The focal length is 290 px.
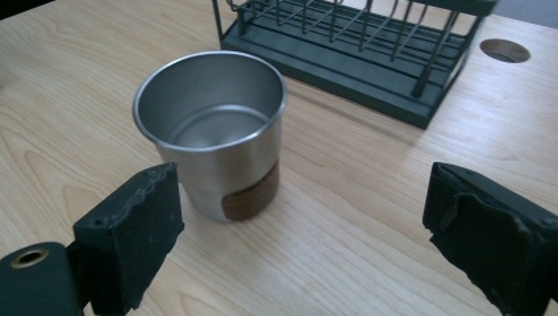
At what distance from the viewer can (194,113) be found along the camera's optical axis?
193 mm

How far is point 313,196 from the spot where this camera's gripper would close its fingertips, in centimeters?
9.6

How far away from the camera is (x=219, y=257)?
17.9 cm

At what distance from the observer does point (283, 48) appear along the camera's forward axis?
0.958 ft

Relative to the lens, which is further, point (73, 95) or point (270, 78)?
point (73, 95)

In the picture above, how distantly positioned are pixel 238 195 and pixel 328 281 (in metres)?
0.07

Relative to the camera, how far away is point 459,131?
0.24 metres

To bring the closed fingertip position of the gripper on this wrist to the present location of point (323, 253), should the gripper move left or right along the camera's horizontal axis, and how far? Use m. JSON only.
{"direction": "right", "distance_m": 0.019}

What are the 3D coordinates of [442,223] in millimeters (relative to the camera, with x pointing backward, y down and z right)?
(-81, 19, 47)

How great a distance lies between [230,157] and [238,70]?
0.232 feet

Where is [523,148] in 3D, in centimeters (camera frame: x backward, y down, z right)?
(-22.8, -0.8, 19.7)

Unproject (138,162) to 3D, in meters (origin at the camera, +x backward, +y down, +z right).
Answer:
(-0.227, 0.004, -0.111)

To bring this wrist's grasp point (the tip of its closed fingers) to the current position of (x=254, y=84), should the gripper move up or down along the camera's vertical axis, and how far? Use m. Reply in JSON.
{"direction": "up", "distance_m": 0.052}

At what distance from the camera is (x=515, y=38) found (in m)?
0.33

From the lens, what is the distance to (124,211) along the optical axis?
0.06 m

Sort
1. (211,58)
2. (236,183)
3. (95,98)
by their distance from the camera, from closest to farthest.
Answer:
(236,183)
(211,58)
(95,98)

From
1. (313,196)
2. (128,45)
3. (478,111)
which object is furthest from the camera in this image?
(128,45)

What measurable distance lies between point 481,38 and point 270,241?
1.123ft

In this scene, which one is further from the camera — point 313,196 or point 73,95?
point 73,95

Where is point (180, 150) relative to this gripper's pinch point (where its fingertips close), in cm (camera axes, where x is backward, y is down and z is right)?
(-1.2, -1.0, -5.1)

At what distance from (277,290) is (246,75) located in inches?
5.12

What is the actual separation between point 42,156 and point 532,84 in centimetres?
44.9

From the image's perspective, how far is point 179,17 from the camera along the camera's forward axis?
14.77 inches

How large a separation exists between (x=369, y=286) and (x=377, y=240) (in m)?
0.03

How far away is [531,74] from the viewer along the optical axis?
287 millimetres

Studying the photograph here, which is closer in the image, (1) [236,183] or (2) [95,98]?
(1) [236,183]

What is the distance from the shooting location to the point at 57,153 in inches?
9.24
